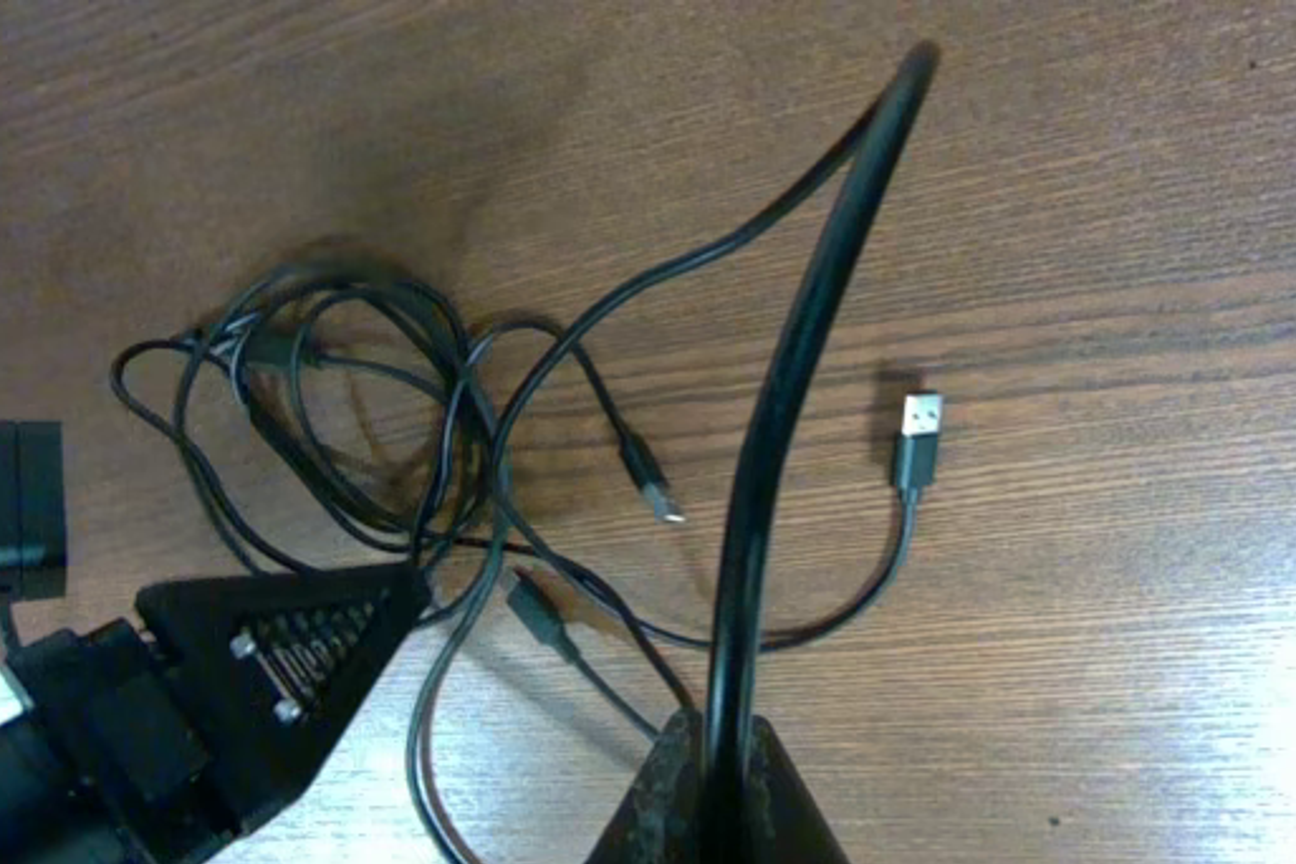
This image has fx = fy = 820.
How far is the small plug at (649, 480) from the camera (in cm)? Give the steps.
Physical size ≈ 3.5 cm
Endpoints: (625, 432), (670, 522)
Size in the image = √((670 − 625)² + (522 − 432)²) = 101 px
Distance from the camera = focal length × physical size / size in the image = 820 × 3.5 / 101 = 28.4 cm
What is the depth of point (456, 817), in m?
0.327
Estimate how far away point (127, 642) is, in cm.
20.5
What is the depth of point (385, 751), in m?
0.331
